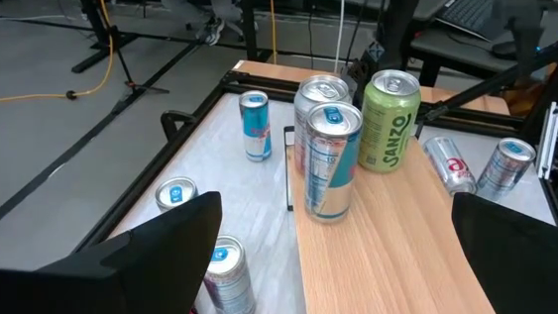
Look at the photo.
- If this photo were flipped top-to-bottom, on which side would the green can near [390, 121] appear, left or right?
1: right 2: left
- 1: right
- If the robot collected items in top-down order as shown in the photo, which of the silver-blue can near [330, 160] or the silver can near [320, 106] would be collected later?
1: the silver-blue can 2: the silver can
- 1: the silver-blue can
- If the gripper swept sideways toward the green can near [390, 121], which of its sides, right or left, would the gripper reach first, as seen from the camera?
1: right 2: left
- 2: left
